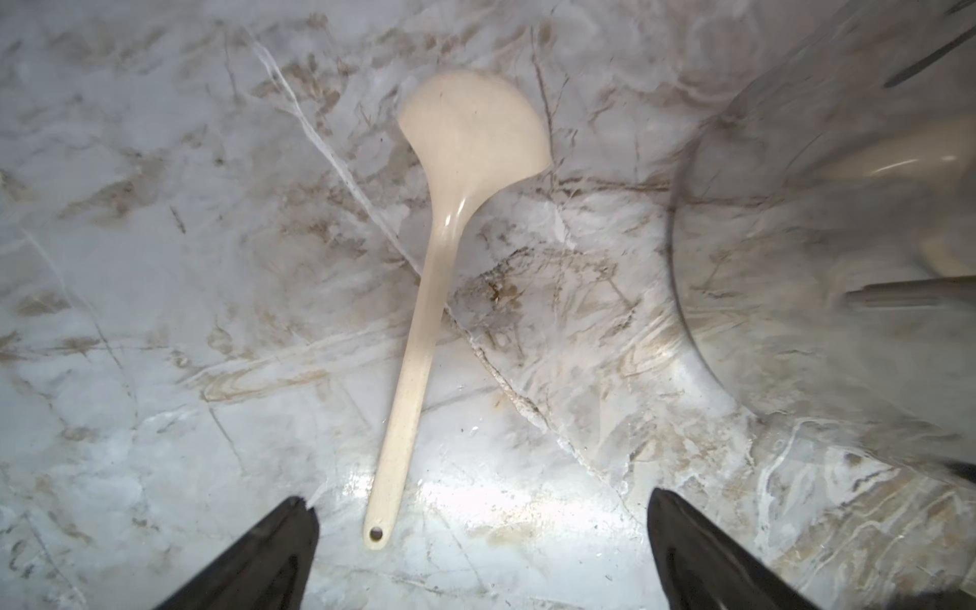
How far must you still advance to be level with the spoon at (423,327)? Approx. 4.4 inches.
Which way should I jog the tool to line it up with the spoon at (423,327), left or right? Left.
